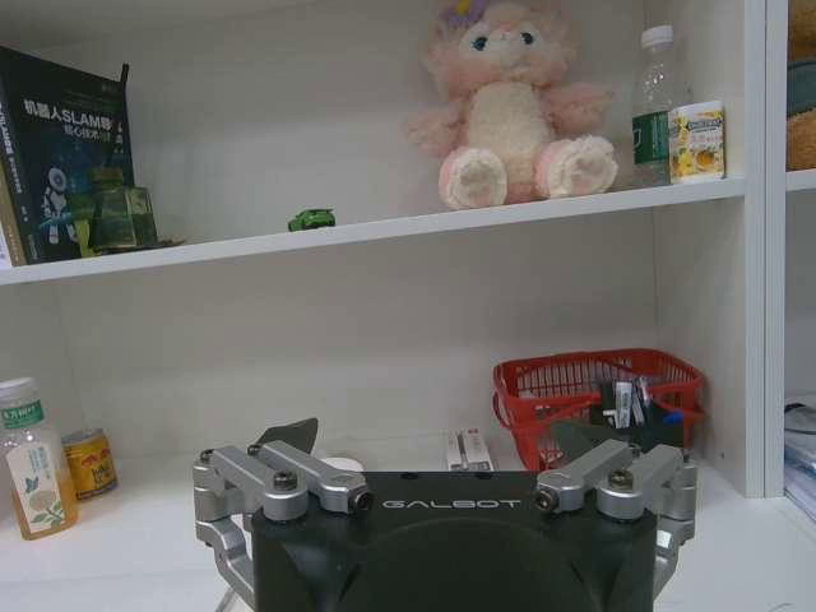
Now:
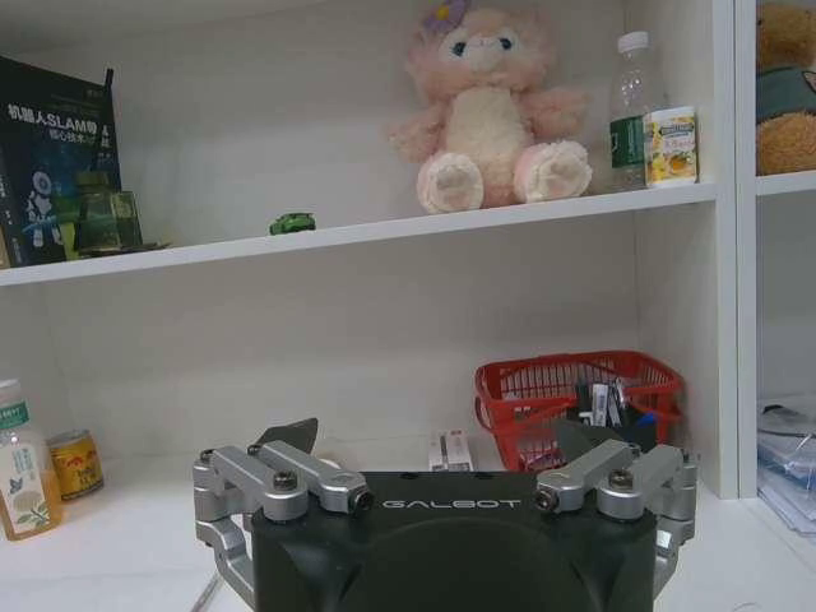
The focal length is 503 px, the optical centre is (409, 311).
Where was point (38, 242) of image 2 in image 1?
[54, 239]
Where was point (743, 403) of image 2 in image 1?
[770, 401]
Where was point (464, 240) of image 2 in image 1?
[481, 237]
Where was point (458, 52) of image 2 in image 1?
[479, 47]
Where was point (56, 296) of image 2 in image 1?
[68, 294]
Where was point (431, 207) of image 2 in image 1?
[454, 203]
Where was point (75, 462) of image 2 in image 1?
[89, 460]
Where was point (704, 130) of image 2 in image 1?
[732, 125]
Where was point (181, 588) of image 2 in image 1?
[204, 588]
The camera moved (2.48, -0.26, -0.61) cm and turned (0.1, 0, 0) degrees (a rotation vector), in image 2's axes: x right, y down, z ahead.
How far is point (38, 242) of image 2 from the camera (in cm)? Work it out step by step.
Same point in image 1: (54, 239)
Lens distortion: small
Without the rotation = (54, 239) rotated by (-0.1, 0, 0) degrees = (54, 240)
Shift in x = 54 - 38 = 16 px
Pixels from centre = 54 - 409 = -355 px
Depth = (focal length * move right - pixels from centre * move ahead) / shift = (503 * 2.48 - (-355) * (-0.61)) / 16 = (1247.44 - 216.55) / 16 = 1030.89 / 16 = 64.4 cm
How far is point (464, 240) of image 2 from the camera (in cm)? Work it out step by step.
Same point in image 1: (481, 237)
Lens distortion: small
Without the rotation = (481, 237) rotated by (-0.1, 0, 0) degrees = (481, 238)
Shift in x = 481 - 464 = 17 px
Pixels from centre = 481 - 409 = 72 px
Depth = (focal length * move right - pixels from centre * move ahead) / shift = (503 * 2.48 - 72 * (-0.61)) / 17 = (1247.44 - (-43.92)) / 17 = 1291.36 / 17 = 76.0 cm
